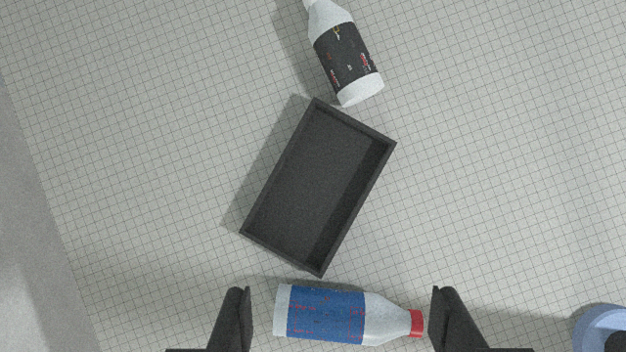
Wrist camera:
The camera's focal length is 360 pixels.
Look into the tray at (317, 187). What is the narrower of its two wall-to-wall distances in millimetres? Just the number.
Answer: 101
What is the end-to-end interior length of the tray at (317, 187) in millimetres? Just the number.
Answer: 172
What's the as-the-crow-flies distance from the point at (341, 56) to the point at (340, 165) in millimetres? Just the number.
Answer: 127
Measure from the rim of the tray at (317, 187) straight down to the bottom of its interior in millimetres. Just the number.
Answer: 19
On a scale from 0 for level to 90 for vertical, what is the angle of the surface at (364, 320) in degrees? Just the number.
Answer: 16
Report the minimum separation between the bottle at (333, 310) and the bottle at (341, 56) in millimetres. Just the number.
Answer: 212
